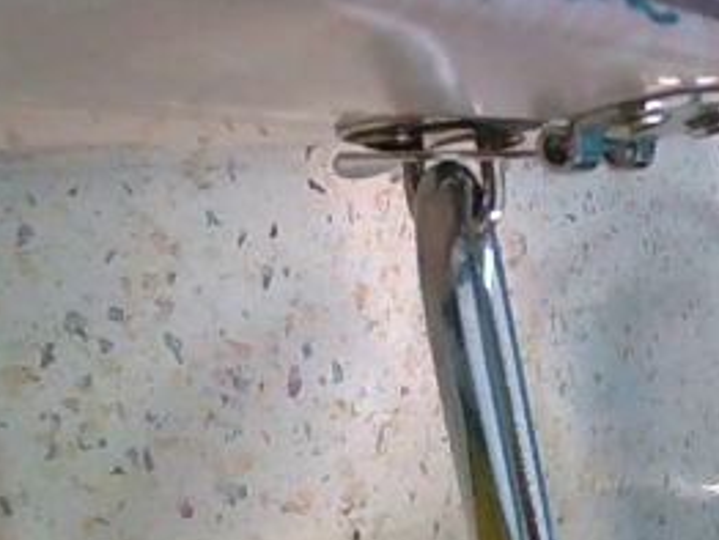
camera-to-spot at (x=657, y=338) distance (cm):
27.0
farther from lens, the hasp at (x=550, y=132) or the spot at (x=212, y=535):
spot at (x=212, y=535)
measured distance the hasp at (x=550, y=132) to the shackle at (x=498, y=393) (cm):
2.3
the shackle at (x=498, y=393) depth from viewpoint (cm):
8.5
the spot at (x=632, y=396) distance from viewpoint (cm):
25.5
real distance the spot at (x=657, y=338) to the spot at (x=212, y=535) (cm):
15.8
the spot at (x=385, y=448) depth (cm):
17.7
